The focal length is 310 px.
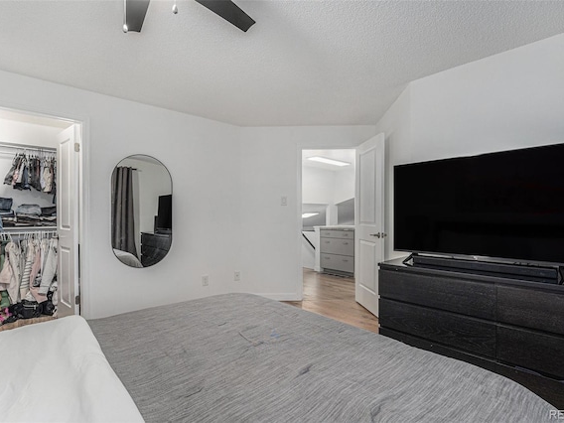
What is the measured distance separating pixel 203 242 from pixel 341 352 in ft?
9.50

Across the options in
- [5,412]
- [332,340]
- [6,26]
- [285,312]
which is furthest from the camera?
[6,26]

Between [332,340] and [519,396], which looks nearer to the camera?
[519,396]

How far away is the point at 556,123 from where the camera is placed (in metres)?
1.95

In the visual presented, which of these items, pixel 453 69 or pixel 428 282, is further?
pixel 453 69

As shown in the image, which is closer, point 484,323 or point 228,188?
point 484,323

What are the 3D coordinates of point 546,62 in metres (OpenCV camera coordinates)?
(1.76, -0.99, 1.99)

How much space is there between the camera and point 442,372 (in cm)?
98

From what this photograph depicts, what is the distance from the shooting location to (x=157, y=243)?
3.36 metres

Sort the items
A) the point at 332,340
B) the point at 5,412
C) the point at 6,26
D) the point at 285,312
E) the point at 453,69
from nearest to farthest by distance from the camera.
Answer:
the point at 5,412
the point at 332,340
the point at 285,312
the point at 6,26
the point at 453,69

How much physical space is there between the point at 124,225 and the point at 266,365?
2603 mm

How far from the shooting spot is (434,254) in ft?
7.41

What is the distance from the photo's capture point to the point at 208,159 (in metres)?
3.86

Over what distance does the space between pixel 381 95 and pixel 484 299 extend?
81.0 inches

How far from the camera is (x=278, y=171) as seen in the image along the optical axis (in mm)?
4112

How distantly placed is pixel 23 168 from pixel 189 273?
209 centimetres

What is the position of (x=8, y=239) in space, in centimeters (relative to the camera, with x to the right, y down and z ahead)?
(-285, 30, 339)

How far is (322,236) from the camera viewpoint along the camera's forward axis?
20.0ft

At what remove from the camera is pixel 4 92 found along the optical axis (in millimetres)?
2615

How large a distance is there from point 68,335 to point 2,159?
335 centimetres

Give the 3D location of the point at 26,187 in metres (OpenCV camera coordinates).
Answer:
(-2.77, -0.26, 3.52)

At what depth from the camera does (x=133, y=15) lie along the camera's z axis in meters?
1.57

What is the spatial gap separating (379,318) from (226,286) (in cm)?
224
